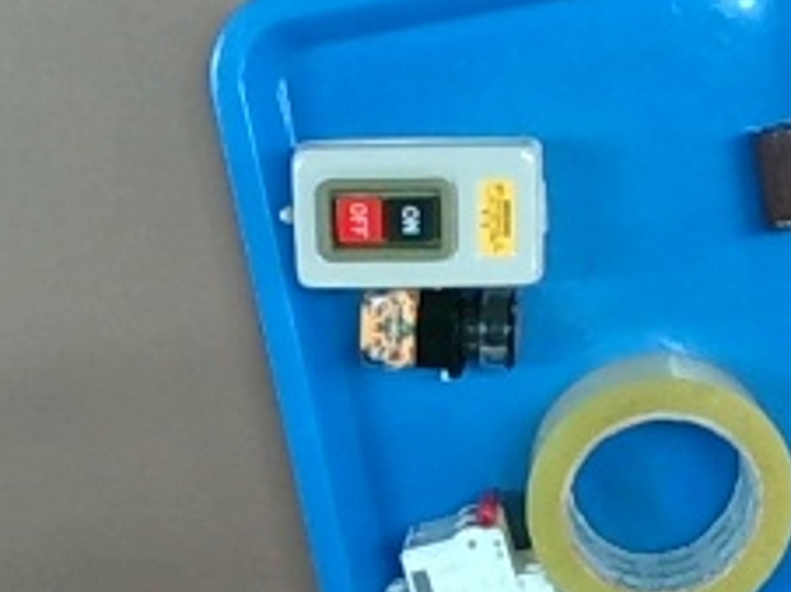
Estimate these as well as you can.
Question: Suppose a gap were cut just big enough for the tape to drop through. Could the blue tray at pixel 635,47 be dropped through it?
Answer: no

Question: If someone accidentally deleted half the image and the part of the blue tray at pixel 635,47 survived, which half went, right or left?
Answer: left

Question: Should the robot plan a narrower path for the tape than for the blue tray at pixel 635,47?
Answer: yes

